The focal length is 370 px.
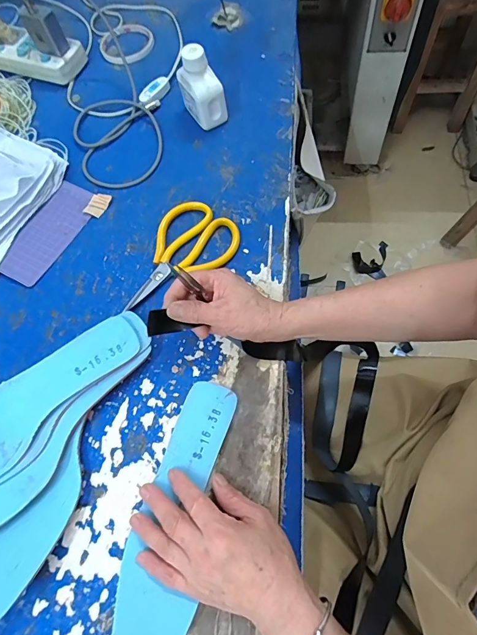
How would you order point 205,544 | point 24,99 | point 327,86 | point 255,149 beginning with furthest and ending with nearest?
1. point 327,86
2. point 24,99
3. point 255,149
4. point 205,544

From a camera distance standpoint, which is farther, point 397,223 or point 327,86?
point 327,86

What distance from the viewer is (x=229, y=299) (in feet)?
1.207

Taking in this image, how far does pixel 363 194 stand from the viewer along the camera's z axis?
1.266 meters

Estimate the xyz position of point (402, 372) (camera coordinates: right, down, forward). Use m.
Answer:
(0.229, 0.076, 0.501)

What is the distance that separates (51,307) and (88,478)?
202 mm

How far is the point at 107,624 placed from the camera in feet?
1.125

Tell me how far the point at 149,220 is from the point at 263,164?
17.3 centimetres

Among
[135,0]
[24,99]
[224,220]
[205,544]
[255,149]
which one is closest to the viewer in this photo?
[205,544]

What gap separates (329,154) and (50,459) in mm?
1258

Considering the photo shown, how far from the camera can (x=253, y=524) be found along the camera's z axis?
0.327 meters

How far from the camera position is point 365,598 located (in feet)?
1.333

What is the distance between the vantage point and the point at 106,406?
417 mm

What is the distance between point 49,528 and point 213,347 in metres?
0.223

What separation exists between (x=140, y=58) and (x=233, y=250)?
0.405 metres

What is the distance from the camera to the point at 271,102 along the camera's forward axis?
551mm

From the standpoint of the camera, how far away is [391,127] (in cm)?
130.3

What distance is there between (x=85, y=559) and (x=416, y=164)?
4.825 ft

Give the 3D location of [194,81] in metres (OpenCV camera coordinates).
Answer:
(-0.055, -0.309, 0.490)

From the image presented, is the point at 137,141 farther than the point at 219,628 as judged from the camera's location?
Yes

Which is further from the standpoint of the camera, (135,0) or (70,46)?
(135,0)

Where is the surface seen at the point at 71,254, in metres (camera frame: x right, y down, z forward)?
(-0.209, -0.081, 0.492)

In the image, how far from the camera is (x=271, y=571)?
29.9 cm
